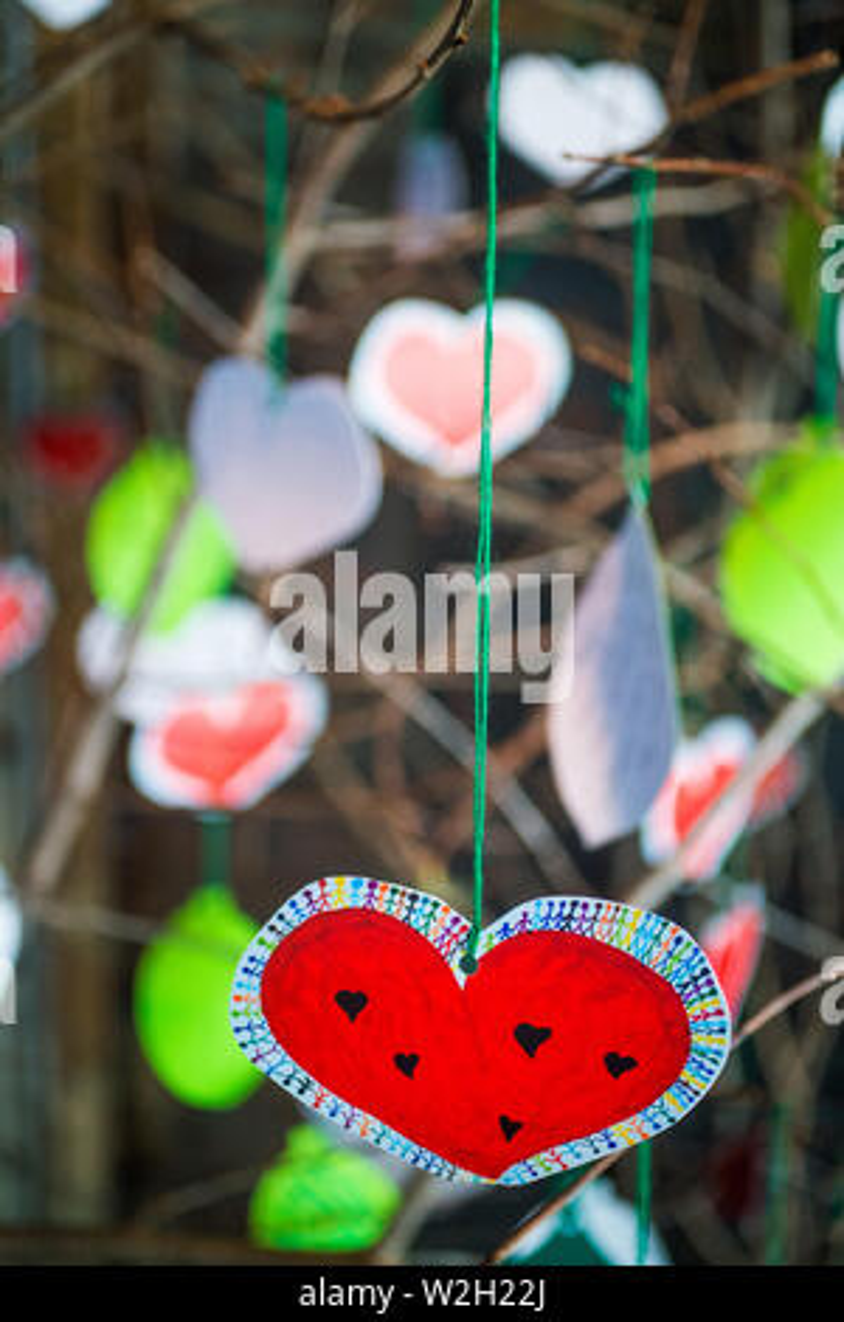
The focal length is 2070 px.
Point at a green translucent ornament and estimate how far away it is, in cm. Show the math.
Pixel: (195, 1002)
Opposite edges: (195, 893), (198, 1106)
Size in pixels = √((198 - 195)² + (1106 - 893)²) = 213 px
Physical size ≈ 9.6 cm
Depth = focal length × physical size / size in pixels = 2070 × 9.6 / 213 = 93.3 cm
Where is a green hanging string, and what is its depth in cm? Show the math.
Pixel: (640, 347)
Opposite edges: (637, 504), (645, 167)
Size in pixels = √((645 - 637)² + (504 - 167)²) = 337 px
Physical size ≈ 9.6 cm
Depth = focal length × physical size / size in pixels = 2070 × 9.6 / 337 = 59.0 cm
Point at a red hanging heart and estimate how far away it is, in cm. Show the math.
Pixel: (482, 1036)
Opposite edges: (234, 997), (724, 1053)
Size in pixels = √((724 - 234)² + (1053 - 997)²) = 493 px
Physical size ≈ 11.9 cm
Depth = focal length × physical size / size in pixels = 2070 × 11.9 / 493 = 50.0 cm
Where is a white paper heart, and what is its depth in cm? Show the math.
Pixel: (614, 693)
Opposite edges: (597, 845), (631, 507)
Size in pixels = √((631 - 597)² + (845 - 507)²) = 340 px
Physical size ≈ 9.5 cm
Depth = focal length × physical size / size in pixels = 2070 × 9.5 / 340 = 57.8 cm
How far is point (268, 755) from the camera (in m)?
0.95
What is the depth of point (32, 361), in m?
1.24
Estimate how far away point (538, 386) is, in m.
0.83
